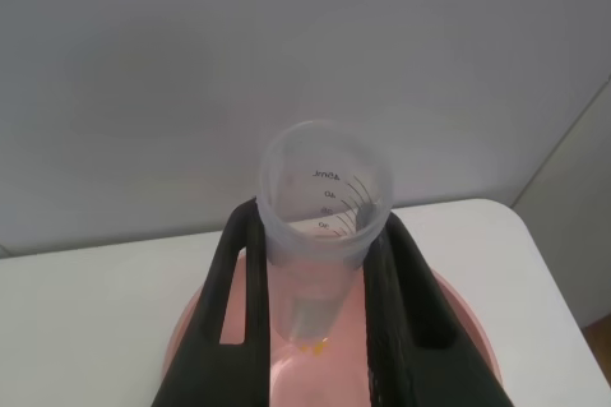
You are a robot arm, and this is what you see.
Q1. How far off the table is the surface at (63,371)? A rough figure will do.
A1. 0 cm

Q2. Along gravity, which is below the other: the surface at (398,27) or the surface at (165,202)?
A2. the surface at (165,202)

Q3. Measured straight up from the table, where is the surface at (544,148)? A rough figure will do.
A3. 5 cm

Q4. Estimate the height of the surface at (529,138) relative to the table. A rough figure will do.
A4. 6 cm

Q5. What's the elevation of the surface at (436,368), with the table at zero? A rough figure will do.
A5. 19 cm

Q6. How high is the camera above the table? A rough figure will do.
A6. 26 cm

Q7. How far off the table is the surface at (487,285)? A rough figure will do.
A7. 0 cm

